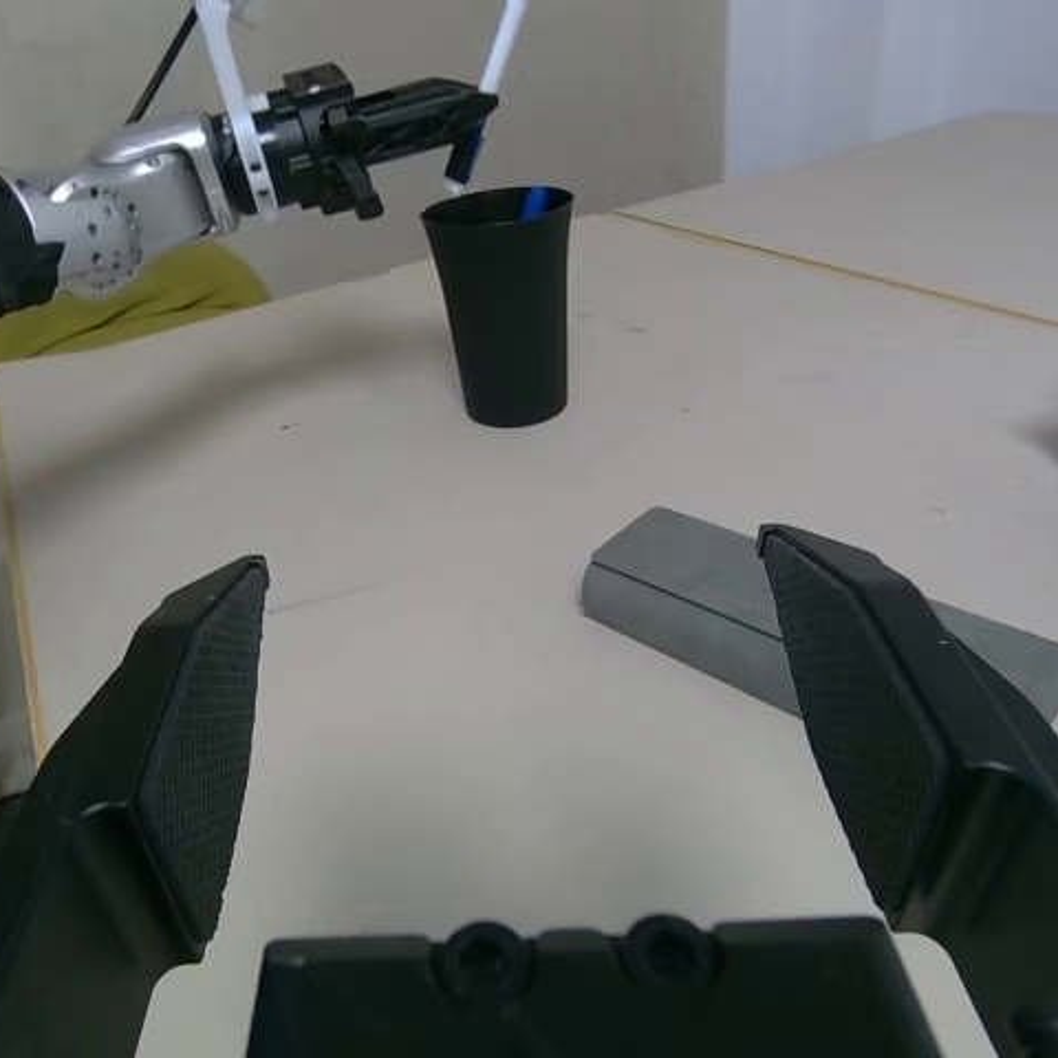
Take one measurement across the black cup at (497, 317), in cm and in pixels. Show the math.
Actual size ≈ 13.5 cm
Edges: (497, 190), (497, 426)
Apparent size = 426 − 190 = 236 px
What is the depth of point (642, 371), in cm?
54.7
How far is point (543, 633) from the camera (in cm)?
34.4
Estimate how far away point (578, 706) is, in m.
0.308
